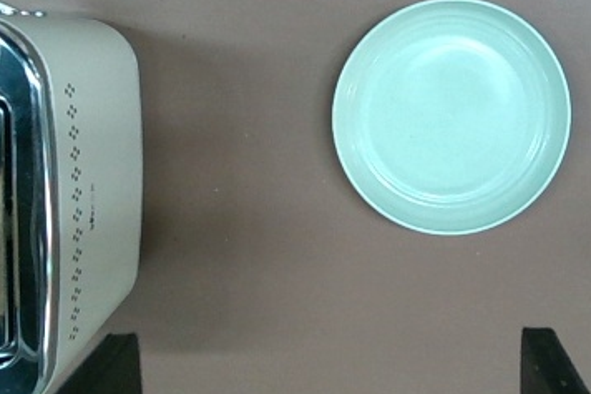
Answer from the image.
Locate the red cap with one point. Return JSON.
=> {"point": null}
Give the pixel coordinates of the toaster. Return JSON.
=> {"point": [92, 178]}
